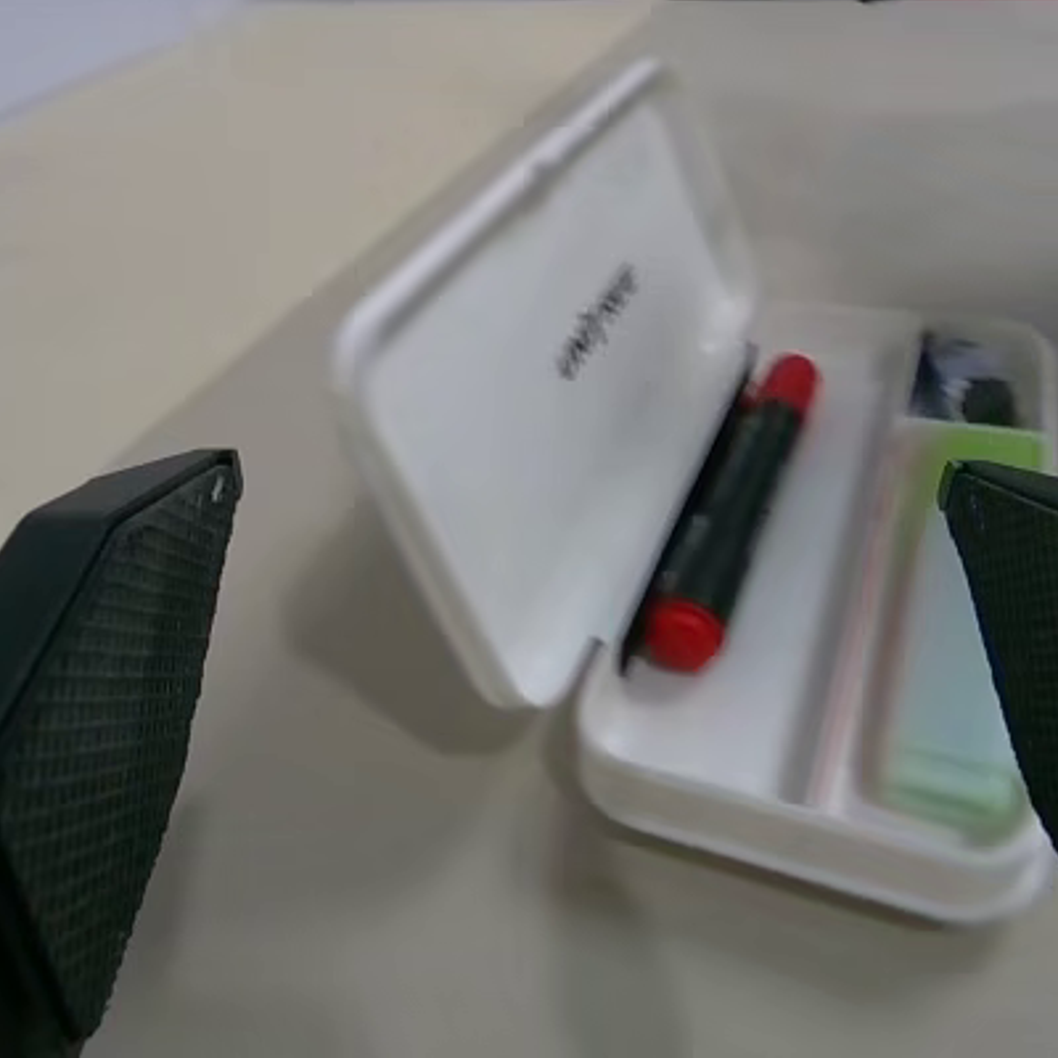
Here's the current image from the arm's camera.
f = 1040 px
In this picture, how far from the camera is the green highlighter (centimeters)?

19.0 centimetres.

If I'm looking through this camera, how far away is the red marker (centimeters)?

22.4 centimetres.

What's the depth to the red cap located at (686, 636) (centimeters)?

21.4 centimetres.

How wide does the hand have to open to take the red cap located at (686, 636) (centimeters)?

1.6 centimetres.

